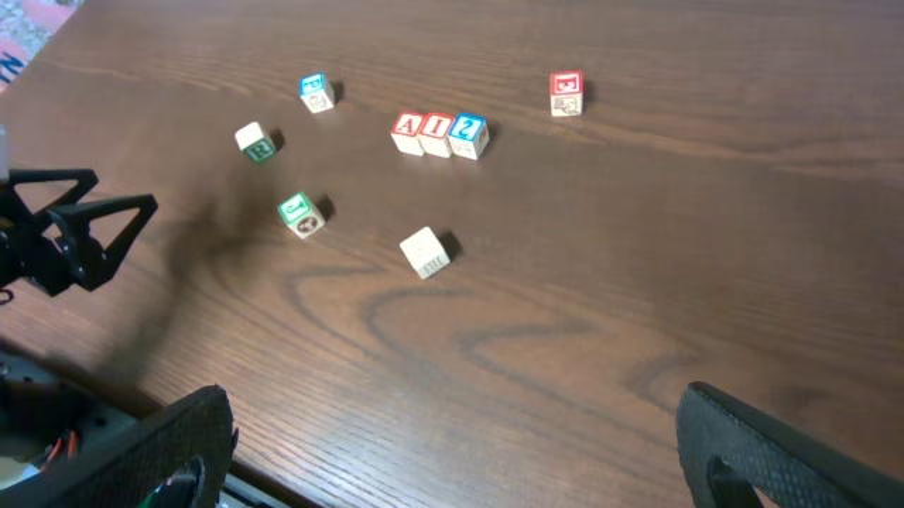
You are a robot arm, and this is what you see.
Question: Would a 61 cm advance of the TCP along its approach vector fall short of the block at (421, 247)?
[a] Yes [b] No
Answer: b

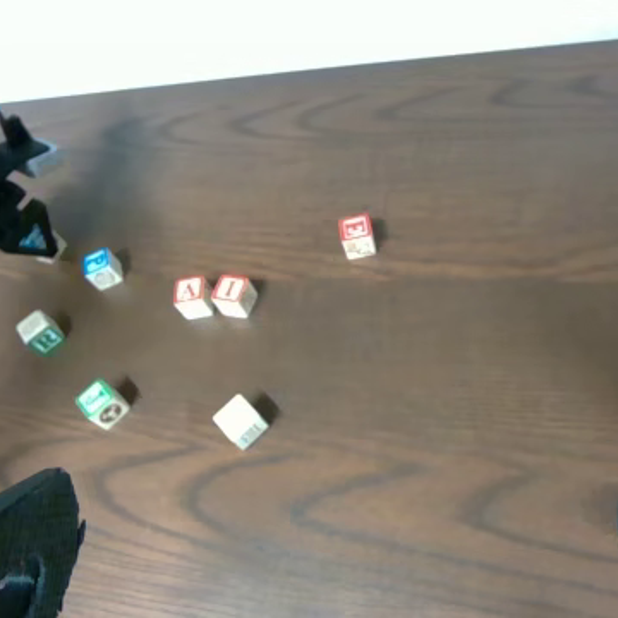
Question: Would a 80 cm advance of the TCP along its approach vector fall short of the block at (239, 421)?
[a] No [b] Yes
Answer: a

